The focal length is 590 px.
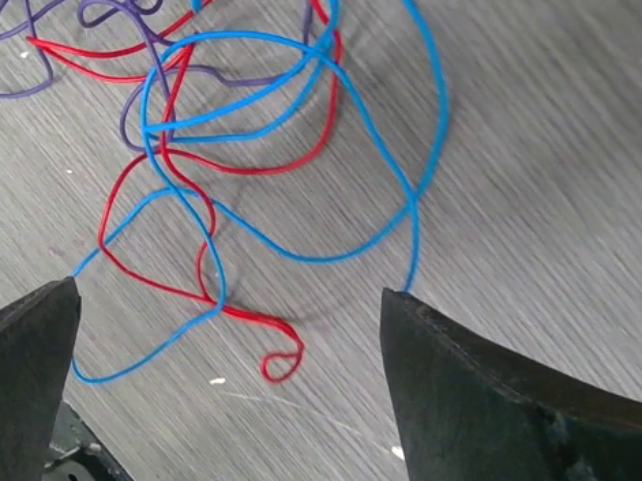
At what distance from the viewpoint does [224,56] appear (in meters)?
0.197

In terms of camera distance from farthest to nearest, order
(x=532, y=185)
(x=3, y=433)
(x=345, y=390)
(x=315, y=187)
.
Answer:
(x=345, y=390) > (x=315, y=187) > (x=532, y=185) > (x=3, y=433)

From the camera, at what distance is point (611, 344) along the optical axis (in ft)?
0.656

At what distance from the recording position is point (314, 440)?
0.255 m

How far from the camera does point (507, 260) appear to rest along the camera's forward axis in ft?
0.651

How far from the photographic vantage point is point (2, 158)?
245 mm

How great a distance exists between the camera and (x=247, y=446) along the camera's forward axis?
0.885 feet

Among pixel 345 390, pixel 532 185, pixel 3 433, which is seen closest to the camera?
pixel 3 433

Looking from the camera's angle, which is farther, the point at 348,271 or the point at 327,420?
the point at 327,420

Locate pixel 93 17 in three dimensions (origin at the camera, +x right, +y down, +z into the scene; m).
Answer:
(-0.083, -0.082, 0.204)

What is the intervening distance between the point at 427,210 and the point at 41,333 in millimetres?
128

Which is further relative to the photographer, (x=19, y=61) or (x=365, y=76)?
(x=19, y=61)

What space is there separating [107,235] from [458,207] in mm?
144

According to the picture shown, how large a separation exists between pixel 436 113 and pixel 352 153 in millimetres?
30

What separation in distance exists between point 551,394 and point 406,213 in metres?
0.120

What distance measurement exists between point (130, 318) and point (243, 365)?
0.057m

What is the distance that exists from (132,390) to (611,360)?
0.663 ft

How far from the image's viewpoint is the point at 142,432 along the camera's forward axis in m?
0.289

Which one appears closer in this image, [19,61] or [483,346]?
[483,346]

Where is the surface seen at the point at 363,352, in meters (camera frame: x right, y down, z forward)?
(0.015, 0.043, 0.230)

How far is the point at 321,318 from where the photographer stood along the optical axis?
229mm

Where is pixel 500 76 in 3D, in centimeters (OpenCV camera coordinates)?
(5.1, -4.7, 17.7)

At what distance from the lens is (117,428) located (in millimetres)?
294
